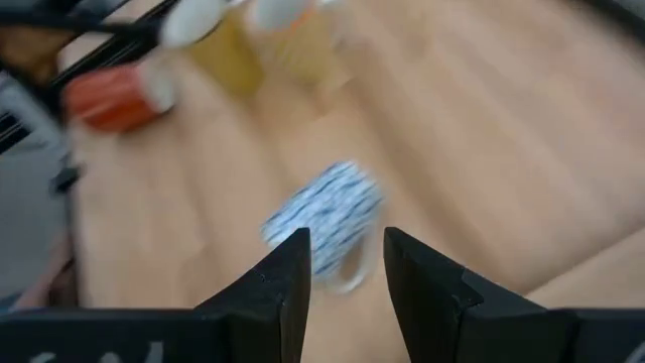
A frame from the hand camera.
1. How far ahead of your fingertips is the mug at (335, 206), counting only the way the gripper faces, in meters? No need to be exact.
0.17 meters
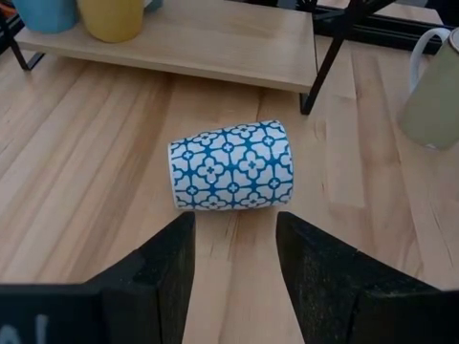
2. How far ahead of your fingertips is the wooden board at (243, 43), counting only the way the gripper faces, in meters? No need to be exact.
0.38 meters
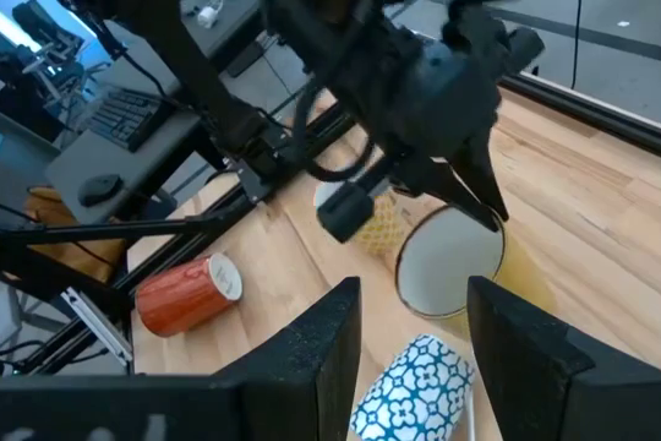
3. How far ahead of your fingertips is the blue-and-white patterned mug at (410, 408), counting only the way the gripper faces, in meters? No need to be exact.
0.15 meters
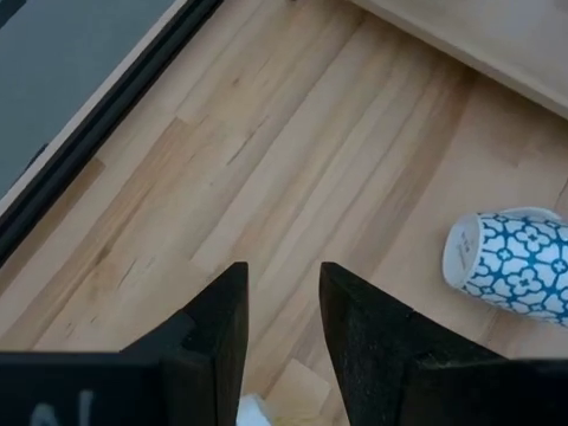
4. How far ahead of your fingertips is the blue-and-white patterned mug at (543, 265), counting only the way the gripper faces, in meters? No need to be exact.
0.15 meters
